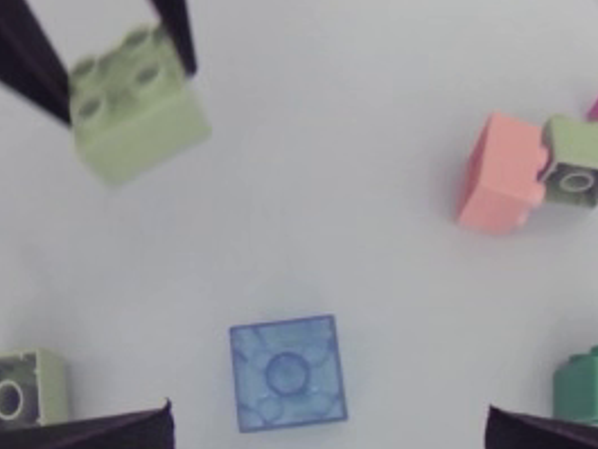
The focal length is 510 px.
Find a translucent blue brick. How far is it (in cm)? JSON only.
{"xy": [283, 350], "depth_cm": 14.9}
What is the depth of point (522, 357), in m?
0.172
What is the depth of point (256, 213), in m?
0.185
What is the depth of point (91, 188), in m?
0.188
